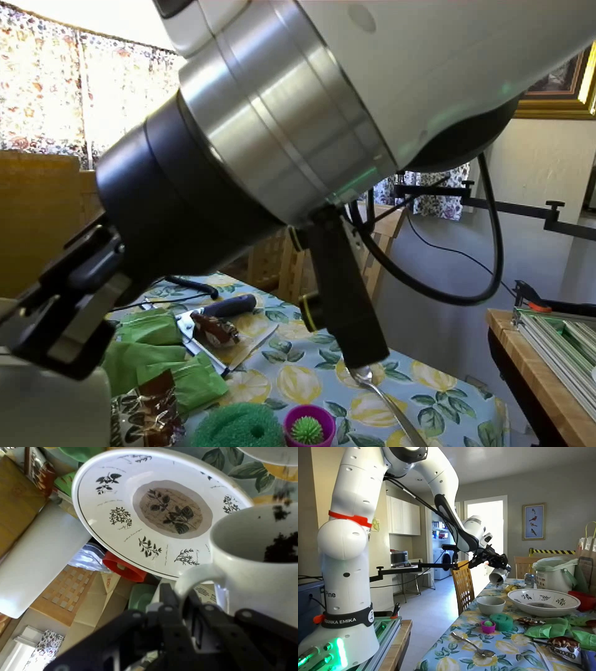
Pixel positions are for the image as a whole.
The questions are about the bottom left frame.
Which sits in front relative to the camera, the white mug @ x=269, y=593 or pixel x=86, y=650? Pixel x=86, y=650.
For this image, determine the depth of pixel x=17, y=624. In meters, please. 1.476 meters.
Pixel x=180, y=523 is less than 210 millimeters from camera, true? No.
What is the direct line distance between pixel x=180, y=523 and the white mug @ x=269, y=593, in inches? 11.9 inches.
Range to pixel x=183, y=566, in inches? 18.6 inches.
